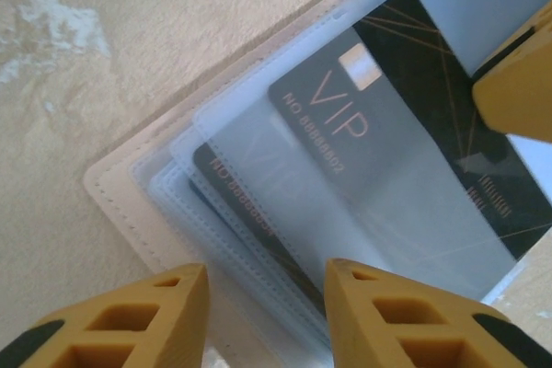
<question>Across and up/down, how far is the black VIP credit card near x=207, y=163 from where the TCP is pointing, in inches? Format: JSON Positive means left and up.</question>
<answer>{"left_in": 1, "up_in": 1}</answer>
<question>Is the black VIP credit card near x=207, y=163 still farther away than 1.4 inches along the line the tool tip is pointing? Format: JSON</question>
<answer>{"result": false}</answer>
